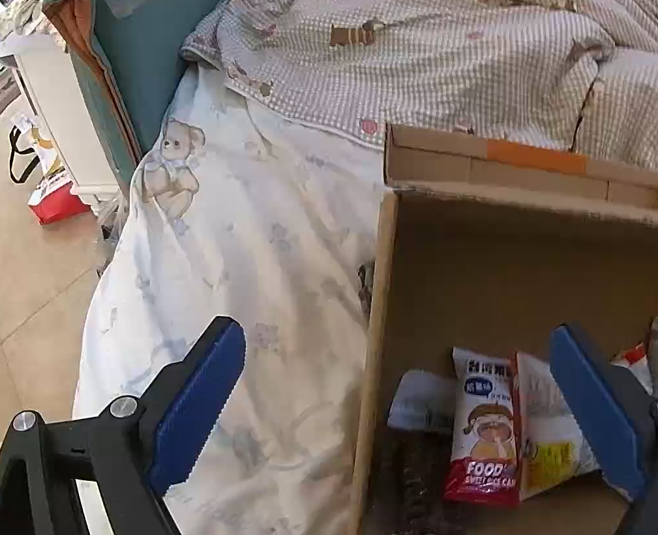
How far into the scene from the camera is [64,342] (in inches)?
30.61

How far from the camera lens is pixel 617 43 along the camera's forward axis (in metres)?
0.370

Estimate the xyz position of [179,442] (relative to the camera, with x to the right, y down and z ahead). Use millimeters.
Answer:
(-33, 38, 78)

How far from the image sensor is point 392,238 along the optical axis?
0.159 metres

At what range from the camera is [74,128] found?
67.2 cm

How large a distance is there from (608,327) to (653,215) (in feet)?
0.410

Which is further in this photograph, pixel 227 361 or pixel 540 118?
pixel 540 118

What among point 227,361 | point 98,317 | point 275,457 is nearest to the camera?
point 227,361

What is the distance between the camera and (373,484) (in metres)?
0.203

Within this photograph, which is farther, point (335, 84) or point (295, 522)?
point (335, 84)

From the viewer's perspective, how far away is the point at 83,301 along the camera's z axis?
82.8 centimetres

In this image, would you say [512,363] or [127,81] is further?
[127,81]

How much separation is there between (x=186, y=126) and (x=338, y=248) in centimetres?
23.9

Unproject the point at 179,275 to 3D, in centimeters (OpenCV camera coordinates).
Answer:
(-12.8, 1.0, 32.7)

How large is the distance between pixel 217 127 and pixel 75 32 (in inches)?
7.79

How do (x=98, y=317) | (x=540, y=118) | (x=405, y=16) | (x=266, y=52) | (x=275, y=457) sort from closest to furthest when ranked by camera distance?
(x=275, y=457), (x=98, y=317), (x=540, y=118), (x=405, y=16), (x=266, y=52)

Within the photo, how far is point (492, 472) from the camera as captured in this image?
0.185m

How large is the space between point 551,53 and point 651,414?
449mm

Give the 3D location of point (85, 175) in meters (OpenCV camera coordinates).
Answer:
(-0.581, -0.188, 0.803)

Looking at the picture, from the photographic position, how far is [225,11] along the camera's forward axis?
1.712 ft

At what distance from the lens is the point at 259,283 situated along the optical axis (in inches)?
12.84

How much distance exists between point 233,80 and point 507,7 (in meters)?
0.368

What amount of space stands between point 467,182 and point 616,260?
0.140 m
